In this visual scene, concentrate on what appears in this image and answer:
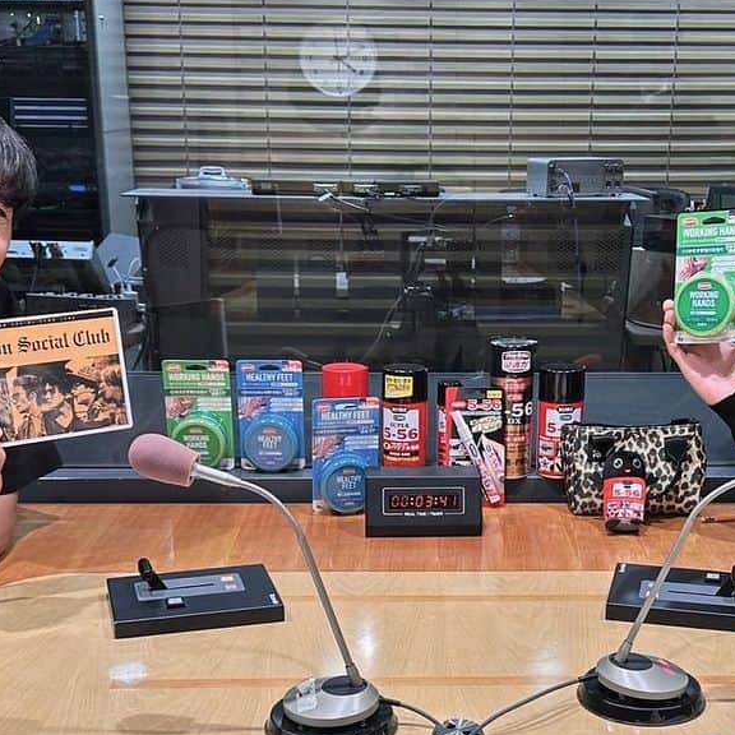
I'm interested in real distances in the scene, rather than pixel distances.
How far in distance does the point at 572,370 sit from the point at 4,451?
1.02 metres

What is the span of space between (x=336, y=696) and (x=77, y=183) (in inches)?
143

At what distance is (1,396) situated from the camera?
1.72 meters

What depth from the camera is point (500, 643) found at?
61.9 inches

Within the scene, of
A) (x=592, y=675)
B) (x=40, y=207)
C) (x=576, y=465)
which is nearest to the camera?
(x=592, y=675)

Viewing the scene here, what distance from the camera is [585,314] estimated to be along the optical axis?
4.57m

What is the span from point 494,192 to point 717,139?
4.06 feet

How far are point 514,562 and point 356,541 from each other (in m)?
0.28

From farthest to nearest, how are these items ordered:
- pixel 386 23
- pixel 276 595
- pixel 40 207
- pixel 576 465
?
pixel 386 23
pixel 40 207
pixel 576 465
pixel 276 595

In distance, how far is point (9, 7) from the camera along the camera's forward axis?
14.9ft

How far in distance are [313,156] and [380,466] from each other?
3.69 meters

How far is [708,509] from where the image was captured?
6.94 feet

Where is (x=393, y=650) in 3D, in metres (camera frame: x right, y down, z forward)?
(0.04, 0.39, 1.55)

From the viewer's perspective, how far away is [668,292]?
4.04 metres

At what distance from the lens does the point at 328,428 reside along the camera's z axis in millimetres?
2114

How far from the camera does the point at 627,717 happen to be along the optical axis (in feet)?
4.50

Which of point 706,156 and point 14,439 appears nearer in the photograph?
point 14,439

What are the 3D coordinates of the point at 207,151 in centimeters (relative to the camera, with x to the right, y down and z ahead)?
(-76, -102, 563)

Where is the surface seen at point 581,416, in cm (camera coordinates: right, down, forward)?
(40, 9, 214)

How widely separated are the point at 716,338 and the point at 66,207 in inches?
123

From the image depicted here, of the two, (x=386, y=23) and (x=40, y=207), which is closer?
(x=40, y=207)

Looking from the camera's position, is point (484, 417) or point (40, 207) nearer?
point (484, 417)

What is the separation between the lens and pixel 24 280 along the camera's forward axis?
405 centimetres
